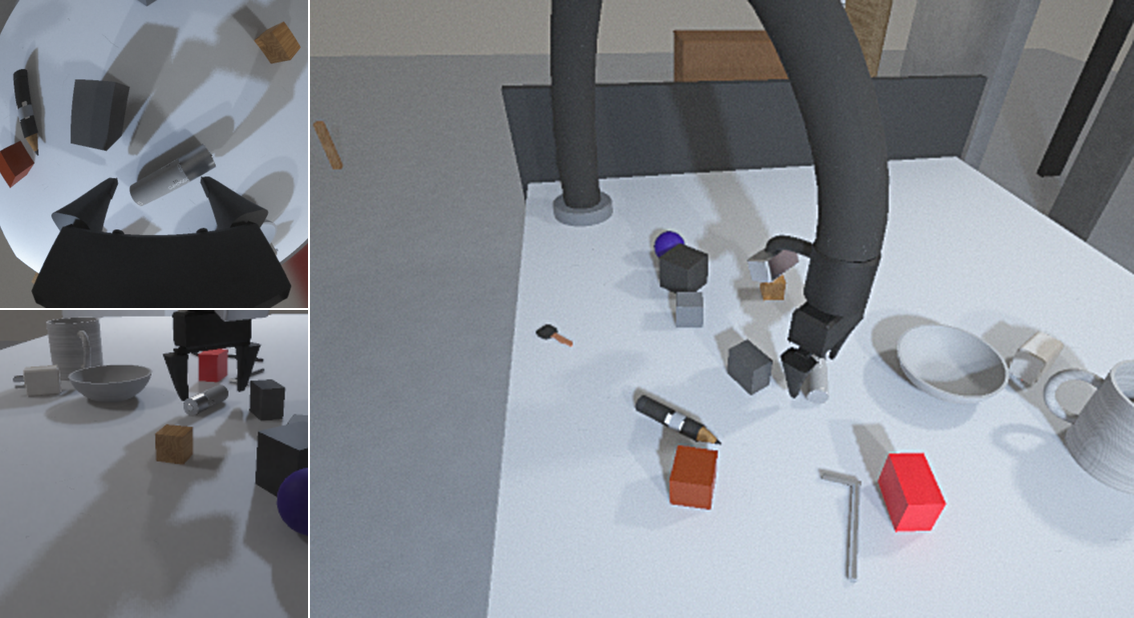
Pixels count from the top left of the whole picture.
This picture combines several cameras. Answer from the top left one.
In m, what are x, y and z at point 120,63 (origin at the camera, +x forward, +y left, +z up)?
(0.092, 0.026, 0.069)

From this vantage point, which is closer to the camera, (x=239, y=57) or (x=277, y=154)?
(x=239, y=57)

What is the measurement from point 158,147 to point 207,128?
0.042 meters

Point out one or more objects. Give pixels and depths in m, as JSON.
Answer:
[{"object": "cube", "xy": [275, 46], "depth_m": 0.059}, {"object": "block", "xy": [98, 113], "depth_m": 0.073}, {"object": "marker", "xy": [26, 108], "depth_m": 0.094}, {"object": "battery", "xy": [172, 175], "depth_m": 0.103}]

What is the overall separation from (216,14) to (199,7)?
15 millimetres

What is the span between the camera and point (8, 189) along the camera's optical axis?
15.7 centimetres

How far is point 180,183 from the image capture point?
0.340 feet

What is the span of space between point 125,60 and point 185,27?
2.13 inches

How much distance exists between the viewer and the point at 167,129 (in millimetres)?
110

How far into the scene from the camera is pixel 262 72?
0.279 ft

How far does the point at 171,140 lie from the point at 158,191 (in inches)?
1.60

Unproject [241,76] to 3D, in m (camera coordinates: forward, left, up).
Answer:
(0.089, -0.070, 0.063)

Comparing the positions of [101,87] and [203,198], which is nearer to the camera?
[101,87]

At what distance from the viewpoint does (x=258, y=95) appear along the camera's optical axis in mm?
93

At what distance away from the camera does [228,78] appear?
91 millimetres

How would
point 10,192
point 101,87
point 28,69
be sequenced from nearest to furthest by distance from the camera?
1. point 101,87
2. point 28,69
3. point 10,192

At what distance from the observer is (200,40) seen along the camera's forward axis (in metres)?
0.082

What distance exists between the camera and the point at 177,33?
81 mm
